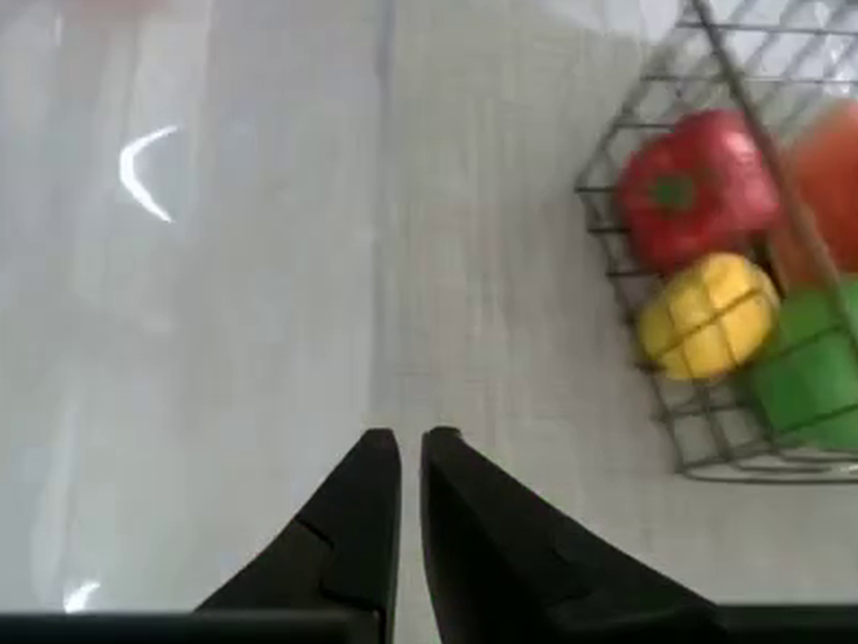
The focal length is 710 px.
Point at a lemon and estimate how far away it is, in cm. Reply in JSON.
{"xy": [706, 311], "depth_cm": 31.4}
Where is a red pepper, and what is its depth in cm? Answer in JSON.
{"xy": [682, 191], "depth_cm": 33.2}
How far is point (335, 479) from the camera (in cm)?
8.6
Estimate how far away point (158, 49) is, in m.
0.346
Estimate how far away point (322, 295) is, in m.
0.319
